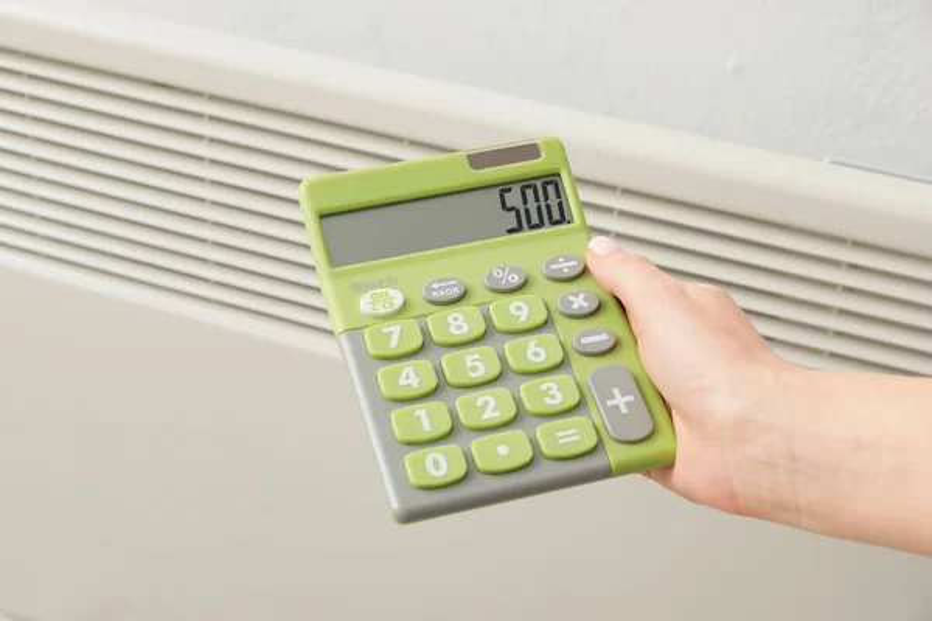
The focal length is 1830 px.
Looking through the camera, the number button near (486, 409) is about 69.1 cm away.
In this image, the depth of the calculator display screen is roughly 73.9 cm.
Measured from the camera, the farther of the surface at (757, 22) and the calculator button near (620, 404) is the surface at (757, 22).
